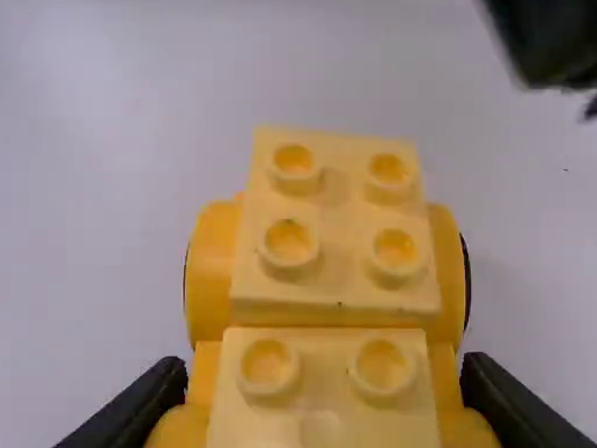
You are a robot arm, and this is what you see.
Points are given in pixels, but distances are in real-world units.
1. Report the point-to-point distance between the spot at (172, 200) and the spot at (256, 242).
That's roughly 8.1 centimetres.
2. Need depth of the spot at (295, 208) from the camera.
7.6 centimetres from the camera.
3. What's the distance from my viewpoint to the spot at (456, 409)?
About 7.3 centimetres from the camera.
